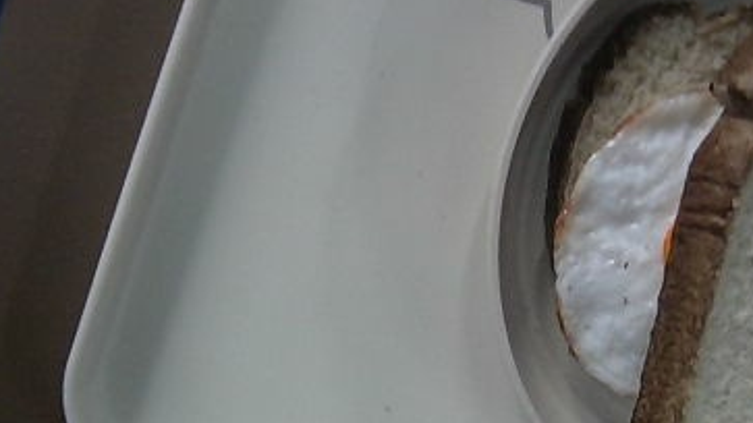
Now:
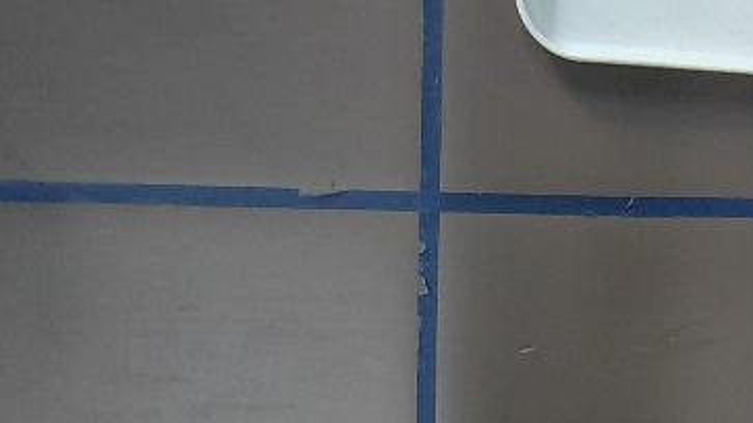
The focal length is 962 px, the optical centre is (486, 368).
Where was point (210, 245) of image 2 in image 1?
out of view
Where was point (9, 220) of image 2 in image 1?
out of view
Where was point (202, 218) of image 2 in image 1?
out of view
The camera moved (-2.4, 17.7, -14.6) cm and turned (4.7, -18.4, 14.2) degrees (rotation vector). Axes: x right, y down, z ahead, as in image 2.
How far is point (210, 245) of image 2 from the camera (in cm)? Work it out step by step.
Match in image 1: out of view, so can't triangulate
Depth by eye: about 47.8 cm
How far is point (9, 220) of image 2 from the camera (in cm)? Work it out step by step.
Match in image 1: out of view, so can't triangulate
Depth by eye: about 47.2 cm
